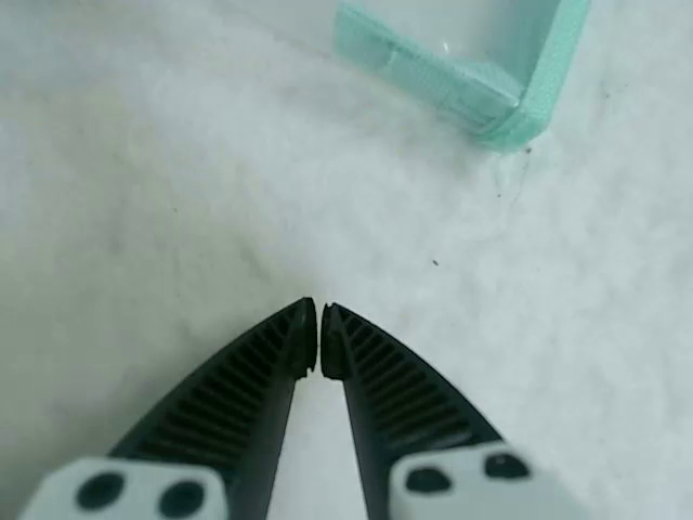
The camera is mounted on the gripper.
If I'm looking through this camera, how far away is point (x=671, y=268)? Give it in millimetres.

Point (x=671, y=268) sits about 199 millimetres away.

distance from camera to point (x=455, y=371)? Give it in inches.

Point (x=455, y=371) sits about 7.0 inches away.

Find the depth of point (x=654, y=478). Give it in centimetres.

The camera is 19.0 centimetres from point (x=654, y=478).

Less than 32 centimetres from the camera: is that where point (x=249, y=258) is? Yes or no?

Yes.

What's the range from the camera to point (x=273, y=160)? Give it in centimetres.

Maybe 17.0 centimetres.

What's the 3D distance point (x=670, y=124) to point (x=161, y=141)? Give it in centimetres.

About 20.1 centimetres, straight-line.

